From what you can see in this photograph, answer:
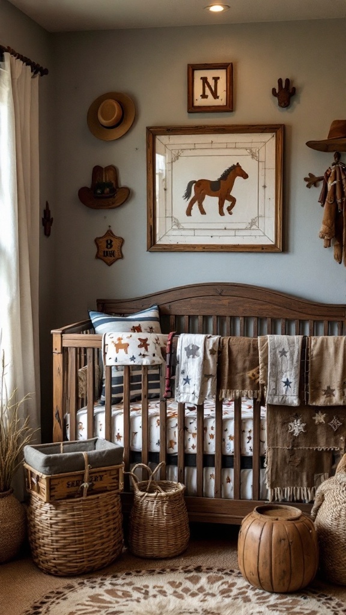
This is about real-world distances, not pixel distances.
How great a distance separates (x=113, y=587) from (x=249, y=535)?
54 cm

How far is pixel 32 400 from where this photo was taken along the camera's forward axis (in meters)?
3.05

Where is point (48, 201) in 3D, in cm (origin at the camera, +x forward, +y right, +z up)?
(360, -70, 60)

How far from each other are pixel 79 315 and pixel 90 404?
101 centimetres

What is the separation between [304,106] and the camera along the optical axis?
338 centimetres

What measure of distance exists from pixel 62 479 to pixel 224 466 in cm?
69

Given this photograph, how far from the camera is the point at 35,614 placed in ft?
6.96

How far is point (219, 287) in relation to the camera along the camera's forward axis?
3.45 m

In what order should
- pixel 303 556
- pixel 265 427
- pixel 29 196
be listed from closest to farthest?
pixel 303 556 → pixel 265 427 → pixel 29 196

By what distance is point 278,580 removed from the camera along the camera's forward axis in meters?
2.21

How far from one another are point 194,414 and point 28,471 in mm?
727

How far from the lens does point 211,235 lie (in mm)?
3506

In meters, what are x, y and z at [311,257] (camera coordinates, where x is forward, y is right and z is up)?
(3.44, 0.75, 0.27)

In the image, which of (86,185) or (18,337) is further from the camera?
(86,185)

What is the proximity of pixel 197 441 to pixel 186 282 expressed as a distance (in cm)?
115

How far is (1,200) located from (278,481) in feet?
5.74

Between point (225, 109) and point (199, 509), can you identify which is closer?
point (199, 509)

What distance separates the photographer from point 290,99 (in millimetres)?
3387

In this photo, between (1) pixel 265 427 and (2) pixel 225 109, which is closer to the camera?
(1) pixel 265 427

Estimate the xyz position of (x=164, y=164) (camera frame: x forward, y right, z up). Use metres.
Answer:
(3.53, -0.05, 0.80)

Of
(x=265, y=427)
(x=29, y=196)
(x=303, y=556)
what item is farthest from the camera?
(x=29, y=196)

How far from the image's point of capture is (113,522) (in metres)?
2.52

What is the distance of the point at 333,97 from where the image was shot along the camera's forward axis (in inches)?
132
